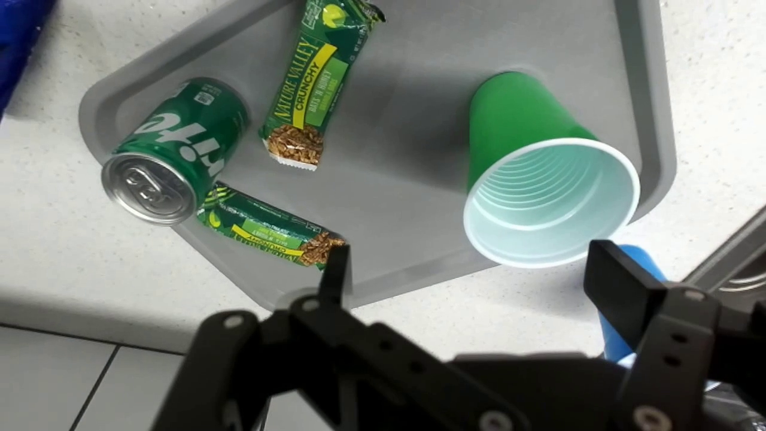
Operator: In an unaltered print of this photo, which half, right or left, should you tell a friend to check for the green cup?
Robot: Right
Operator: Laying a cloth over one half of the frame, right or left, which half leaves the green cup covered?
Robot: Right
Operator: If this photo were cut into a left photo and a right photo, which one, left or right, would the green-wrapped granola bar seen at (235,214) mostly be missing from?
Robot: Right
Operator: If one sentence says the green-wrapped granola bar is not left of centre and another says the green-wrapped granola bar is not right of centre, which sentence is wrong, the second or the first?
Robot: The first
